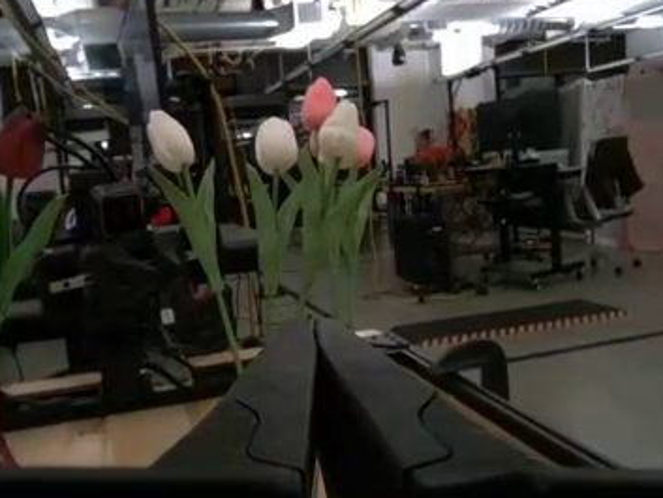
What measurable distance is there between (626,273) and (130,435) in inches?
193.55

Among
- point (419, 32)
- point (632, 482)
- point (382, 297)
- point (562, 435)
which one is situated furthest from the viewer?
point (419, 32)

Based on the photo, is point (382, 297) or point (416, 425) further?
point (382, 297)

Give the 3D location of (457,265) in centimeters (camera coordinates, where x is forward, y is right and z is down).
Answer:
(504.4, 98.7, 13.4)

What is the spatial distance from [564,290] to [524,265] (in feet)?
1.863

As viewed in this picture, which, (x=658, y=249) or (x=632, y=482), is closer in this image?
(x=632, y=482)

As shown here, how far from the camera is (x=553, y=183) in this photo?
479.4 cm

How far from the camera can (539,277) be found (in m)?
4.781

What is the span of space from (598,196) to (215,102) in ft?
13.602

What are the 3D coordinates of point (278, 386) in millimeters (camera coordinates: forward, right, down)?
(77, -7, 17)

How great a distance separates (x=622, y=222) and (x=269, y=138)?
17.368 ft

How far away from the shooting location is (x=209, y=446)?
0.201ft

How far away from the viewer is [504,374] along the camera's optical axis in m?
0.771

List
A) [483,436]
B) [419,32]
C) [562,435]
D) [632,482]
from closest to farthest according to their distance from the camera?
[632,482] → [483,436] → [562,435] → [419,32]

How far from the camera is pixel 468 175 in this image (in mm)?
5048

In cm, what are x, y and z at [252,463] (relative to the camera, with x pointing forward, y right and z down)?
(5.9, -0.8, 2.1)

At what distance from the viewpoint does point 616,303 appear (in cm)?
414.7

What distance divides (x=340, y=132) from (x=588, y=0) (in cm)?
592.6

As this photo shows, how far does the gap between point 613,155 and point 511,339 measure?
2.055 m

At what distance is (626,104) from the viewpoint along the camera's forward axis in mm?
5114

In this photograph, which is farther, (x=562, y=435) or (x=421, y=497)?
(x=562, y=435)

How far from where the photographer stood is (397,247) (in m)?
5.110

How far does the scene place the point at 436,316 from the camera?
4.136 metres
